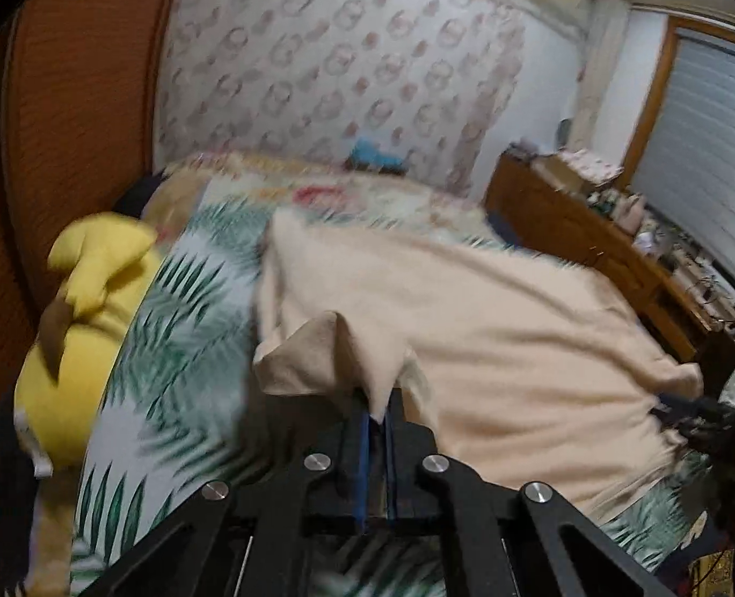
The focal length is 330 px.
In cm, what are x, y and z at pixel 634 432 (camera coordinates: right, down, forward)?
(24.9, 12.0, 21.7)

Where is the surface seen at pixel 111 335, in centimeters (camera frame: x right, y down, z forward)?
(-28.4, 3.5, 28.8)

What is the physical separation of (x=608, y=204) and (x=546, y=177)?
42.2 cm

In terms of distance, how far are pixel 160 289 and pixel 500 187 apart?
2337 millimetres

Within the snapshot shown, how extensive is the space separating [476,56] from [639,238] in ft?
4.774

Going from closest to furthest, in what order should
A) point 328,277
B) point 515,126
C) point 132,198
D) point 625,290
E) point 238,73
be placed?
point 328,277 → point 132,198 → point 625,290 → point 238,73 → point 515,126

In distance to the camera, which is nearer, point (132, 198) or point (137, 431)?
point (137, 431)

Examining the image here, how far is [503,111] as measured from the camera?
6.220 feet

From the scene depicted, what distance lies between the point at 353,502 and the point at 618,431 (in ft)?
0.915

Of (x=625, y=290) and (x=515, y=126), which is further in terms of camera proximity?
(x=515, y=126)

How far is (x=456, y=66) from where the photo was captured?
1673 millimetres

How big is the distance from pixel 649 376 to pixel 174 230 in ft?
3.069

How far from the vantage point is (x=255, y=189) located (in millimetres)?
1059

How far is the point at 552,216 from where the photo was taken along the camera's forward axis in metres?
1.661

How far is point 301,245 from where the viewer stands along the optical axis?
1.001 feet

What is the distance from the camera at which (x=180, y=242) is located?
0.290 meters

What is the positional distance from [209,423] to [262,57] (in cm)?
205.2

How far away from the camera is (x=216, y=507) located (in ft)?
0.195

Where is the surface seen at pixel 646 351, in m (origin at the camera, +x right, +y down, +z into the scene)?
(0.387, 0.066, 0.338)

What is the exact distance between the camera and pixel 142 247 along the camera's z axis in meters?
0.381

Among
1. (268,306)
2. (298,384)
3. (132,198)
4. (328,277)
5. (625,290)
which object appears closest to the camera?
(298,384)

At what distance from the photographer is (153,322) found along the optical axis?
20.5cm

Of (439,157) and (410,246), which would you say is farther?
(439,157)
